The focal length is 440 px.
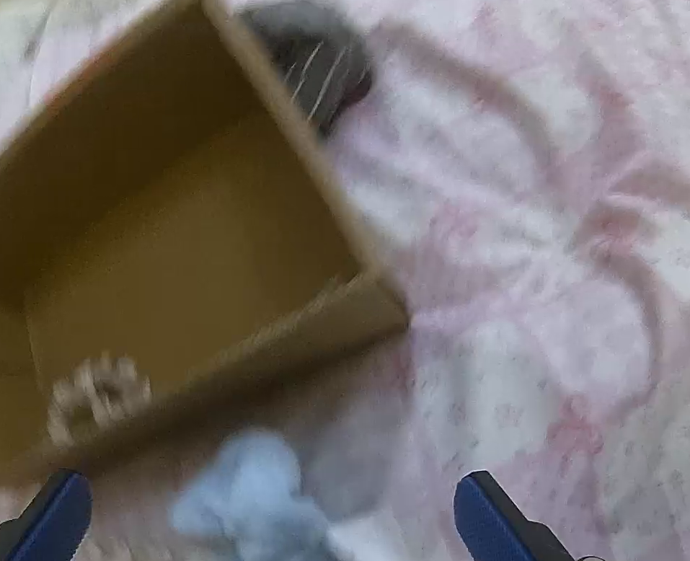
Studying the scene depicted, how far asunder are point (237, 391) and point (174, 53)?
0.618 ft

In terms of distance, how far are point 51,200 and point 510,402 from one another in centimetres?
30.4

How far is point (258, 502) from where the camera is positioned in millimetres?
133

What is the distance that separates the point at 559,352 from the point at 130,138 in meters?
0.270

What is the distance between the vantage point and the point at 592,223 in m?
0.200

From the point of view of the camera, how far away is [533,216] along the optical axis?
222 millimetres

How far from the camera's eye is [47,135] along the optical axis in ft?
0.701

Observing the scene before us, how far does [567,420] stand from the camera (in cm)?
15.0

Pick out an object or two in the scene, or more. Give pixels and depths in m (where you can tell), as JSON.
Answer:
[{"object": "box", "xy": [278, 327]}, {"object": "blue plush", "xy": [257, 528], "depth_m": 0.131}]

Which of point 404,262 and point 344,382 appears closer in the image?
point 344,382

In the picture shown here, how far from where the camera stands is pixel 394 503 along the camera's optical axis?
161 millimetres

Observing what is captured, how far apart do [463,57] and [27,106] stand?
69.6 centimetres

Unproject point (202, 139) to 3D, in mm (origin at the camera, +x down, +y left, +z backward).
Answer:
(-101, 95, -288)

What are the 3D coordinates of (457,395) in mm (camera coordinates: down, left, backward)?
(46, -47, -175)

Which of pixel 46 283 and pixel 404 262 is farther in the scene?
pixel 46 283

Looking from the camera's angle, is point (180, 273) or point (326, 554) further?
point (180, 273)

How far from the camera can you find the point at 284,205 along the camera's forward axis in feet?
0.862

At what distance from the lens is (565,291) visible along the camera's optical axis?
19.2 centimetres
